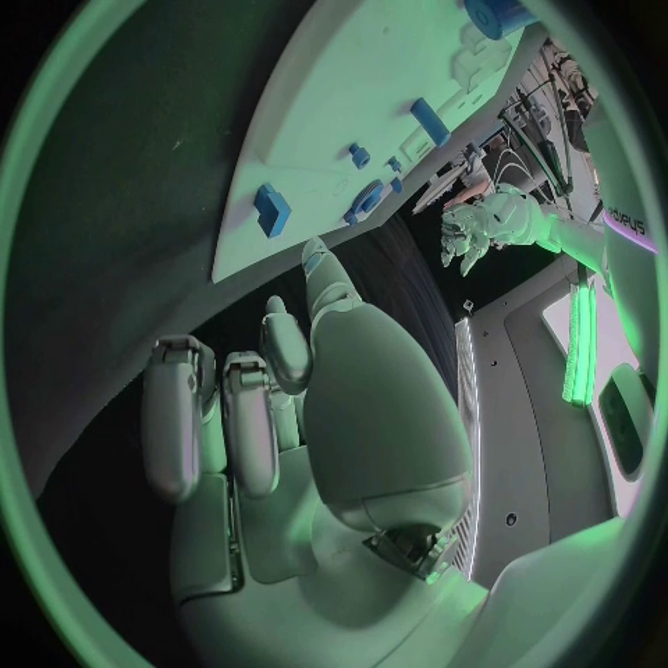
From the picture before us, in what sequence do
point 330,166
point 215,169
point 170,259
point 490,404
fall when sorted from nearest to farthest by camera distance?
point 215,169 < point 170,259 < point 330,166 < point 490,404

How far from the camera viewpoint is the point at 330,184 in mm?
175

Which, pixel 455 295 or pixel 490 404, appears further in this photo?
pixel 455 295

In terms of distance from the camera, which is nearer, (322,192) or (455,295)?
(322,192)

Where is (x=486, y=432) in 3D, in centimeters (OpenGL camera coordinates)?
(143.9, -71.9, -125.8)

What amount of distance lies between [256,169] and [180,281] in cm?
10.0

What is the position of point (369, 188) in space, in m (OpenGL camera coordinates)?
(0.063, 0.177, -0.251)

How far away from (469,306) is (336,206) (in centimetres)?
299.7

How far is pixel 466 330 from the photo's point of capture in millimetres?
2269

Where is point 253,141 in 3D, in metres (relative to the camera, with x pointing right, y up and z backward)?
(-0.040, 0.084, -0.077)

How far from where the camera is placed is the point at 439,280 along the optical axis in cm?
245.3

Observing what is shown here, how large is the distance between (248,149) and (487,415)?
7.010ft

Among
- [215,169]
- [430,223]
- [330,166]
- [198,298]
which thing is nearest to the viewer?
[215,169]

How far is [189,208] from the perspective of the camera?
87mm

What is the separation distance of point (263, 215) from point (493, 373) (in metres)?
2.377

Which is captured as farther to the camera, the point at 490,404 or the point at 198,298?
the point at 490,404

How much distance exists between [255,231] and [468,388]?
91.03 inches

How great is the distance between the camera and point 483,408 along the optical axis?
1.429 m

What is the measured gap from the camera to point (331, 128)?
92mm

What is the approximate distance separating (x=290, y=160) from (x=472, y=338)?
2879 millimetres

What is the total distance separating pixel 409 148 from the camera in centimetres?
19.3

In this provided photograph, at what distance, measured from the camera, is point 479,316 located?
89.26 inches

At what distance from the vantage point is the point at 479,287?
87.51 inches
